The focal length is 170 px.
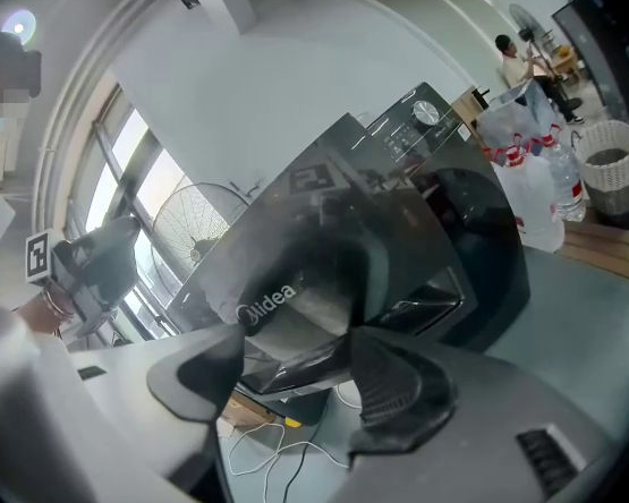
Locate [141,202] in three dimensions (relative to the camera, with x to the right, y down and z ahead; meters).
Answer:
(-2.049, -0.579, 1.412)

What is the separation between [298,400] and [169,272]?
6.171 ft

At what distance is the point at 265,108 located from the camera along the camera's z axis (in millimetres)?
936

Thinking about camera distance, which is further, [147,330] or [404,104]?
[147,330]

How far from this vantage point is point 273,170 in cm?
104.4

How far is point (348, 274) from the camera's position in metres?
0.084

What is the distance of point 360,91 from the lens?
2.979ft

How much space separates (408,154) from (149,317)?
314.2 centimetres

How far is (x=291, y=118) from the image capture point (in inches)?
37.78

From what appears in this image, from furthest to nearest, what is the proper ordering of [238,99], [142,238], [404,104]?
[142,238], [238,99], [404,104]

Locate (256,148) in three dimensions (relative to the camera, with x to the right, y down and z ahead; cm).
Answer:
(-38.0, -69.4, 100.8)

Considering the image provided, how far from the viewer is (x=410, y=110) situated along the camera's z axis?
289 mm

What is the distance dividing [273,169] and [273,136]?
0.231 m

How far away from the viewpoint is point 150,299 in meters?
1.648

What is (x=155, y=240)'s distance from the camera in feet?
4.910

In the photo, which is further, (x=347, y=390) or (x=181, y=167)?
(x=181, y=167)

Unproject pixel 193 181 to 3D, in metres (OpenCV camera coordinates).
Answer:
(-0.905, -0.525, 1.050)

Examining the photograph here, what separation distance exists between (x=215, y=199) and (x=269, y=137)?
1.888ft

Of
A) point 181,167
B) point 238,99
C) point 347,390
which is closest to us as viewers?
point 347,390

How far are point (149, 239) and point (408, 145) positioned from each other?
244.4 centimetres

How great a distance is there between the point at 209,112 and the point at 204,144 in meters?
0.264

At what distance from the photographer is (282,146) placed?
1007 millimetres
